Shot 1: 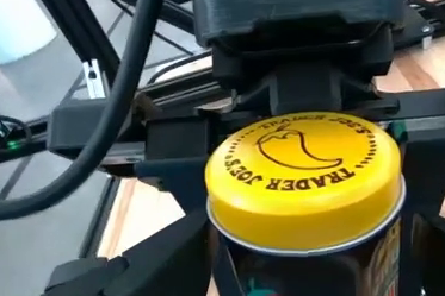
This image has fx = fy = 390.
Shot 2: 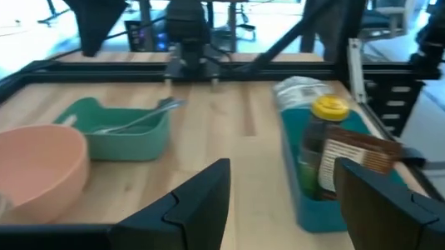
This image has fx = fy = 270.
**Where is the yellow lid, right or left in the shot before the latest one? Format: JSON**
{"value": "right"}

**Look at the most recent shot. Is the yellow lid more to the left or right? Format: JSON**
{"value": "right"}

